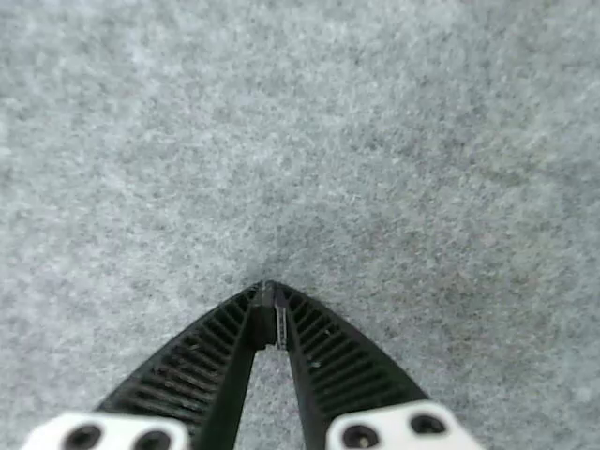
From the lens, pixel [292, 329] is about 10 centimetres away.
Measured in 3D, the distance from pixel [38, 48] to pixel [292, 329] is 9 centimetres.
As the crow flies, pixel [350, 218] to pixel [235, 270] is 3 centimetres.
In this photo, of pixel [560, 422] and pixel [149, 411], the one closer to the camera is pixel [149, 411].
